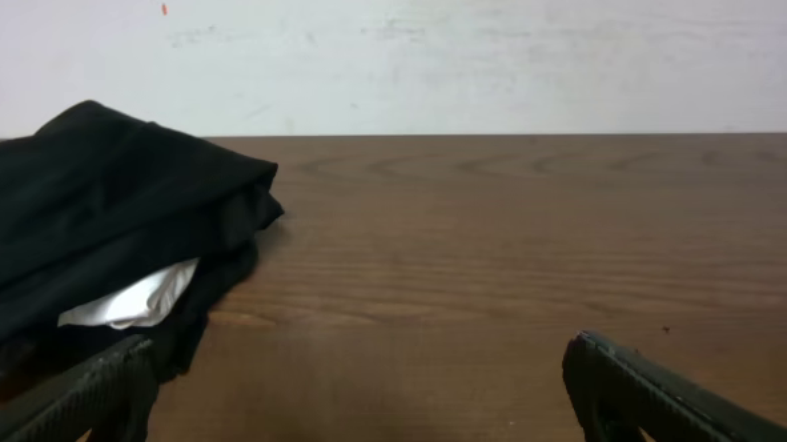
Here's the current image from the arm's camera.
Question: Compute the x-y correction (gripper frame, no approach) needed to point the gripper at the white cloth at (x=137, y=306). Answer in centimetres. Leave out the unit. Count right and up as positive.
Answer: -12.7, -8.7

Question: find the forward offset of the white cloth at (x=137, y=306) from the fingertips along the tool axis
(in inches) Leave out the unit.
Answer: 4.8

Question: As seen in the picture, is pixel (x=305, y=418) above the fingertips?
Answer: no

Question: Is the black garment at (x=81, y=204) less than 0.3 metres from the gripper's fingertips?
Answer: yes

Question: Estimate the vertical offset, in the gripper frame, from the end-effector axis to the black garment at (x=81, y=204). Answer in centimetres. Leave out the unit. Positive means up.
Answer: -4.8

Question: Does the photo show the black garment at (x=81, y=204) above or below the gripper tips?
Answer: above

